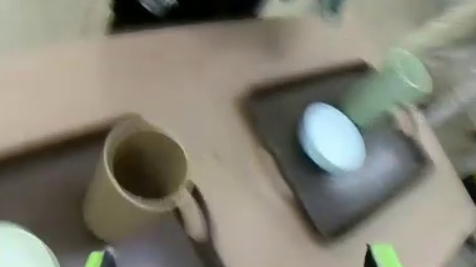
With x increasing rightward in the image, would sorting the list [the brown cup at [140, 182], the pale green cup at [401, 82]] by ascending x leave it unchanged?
yes

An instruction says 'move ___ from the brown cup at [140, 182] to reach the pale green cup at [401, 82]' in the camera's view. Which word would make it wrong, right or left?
left

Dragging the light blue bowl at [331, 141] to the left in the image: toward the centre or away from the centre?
toward the centre

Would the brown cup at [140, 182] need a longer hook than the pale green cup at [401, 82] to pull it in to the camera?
no

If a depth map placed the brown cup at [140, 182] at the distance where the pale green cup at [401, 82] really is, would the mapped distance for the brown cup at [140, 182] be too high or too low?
too high

